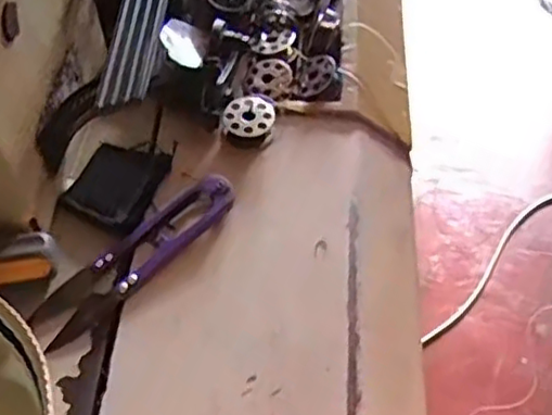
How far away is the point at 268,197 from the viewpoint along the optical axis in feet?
1.066

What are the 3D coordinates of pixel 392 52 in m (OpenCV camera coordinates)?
(0.064, -0.086, 0.398)

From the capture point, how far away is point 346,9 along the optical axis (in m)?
0.394

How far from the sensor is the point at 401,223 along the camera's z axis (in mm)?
344

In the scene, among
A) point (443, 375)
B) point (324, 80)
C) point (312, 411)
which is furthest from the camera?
point (443, 375)

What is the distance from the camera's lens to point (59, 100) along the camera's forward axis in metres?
0.309

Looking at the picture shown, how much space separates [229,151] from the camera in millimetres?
340

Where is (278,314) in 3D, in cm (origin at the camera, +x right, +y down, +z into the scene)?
(0.1, 4.3, 28.6)

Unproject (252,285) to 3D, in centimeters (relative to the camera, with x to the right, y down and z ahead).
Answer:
(-1.0, 3.2, 29.5)

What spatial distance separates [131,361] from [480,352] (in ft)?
3.054

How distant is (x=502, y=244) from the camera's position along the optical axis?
1254mm

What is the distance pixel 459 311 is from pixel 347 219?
2.993 feet

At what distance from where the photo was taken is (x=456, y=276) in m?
1.210

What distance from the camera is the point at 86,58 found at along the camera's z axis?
0.343 metres

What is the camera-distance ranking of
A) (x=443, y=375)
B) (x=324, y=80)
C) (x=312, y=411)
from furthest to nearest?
(x=443, y=375), (x=324, y=80), (x=312, y=411)

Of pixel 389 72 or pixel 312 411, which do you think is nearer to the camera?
pixel 312 411

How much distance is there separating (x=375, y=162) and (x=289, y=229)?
0.207 ft

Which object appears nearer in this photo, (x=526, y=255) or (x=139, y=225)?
(x=139, y=225)

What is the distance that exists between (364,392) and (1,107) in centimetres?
17.2

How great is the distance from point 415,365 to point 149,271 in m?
0.119

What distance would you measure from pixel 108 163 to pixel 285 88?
9.8 centimetres

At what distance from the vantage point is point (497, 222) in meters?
1.284

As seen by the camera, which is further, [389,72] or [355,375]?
[389,72]
